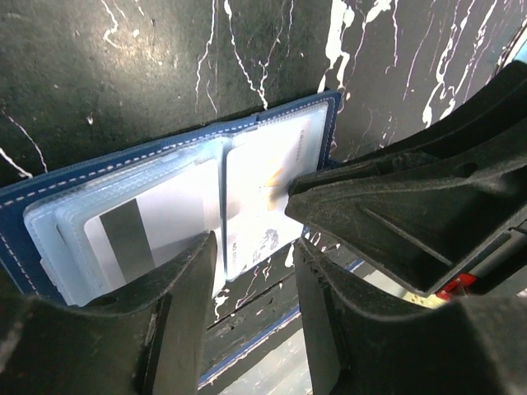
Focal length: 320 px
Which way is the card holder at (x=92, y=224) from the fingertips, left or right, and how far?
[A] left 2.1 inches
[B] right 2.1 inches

A

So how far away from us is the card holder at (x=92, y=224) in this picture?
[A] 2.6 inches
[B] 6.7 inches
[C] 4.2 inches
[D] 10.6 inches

C

